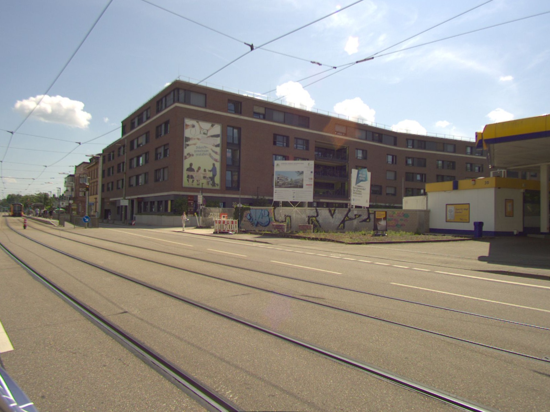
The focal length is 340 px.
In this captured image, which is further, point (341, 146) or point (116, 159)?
point (116, 159)

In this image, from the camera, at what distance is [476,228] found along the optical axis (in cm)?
2044

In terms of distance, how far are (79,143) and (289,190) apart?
550 inches

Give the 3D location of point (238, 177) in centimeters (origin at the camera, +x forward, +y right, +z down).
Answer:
(4620, -492, -371)

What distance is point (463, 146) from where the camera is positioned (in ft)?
232

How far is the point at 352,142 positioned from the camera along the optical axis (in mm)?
58378

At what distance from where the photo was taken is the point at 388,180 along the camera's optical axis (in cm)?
6318

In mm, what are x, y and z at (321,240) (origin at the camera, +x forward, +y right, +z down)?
(20228, 2701, 1991)

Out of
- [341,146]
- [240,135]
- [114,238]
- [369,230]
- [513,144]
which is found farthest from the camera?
[341,146]

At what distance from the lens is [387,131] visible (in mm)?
63180

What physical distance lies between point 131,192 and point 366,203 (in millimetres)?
36514

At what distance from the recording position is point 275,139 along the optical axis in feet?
179

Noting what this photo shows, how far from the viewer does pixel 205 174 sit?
143 feet

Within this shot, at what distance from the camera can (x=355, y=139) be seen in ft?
192

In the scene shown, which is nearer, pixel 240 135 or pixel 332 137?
pixel 240 135

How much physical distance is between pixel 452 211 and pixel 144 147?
41820 mm

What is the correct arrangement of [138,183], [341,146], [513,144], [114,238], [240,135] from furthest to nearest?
[341,146] → [138,183] → [240,135] → [114,238] → [513,144]

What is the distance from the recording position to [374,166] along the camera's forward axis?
61.1 m

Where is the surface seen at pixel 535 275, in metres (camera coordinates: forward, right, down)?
(9.88, 7.42, 1.93)

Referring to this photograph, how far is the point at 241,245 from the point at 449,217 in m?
15.0

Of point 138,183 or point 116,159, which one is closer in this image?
point 138,183

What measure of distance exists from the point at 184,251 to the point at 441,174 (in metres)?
66.8

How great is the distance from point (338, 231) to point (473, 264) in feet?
46.4
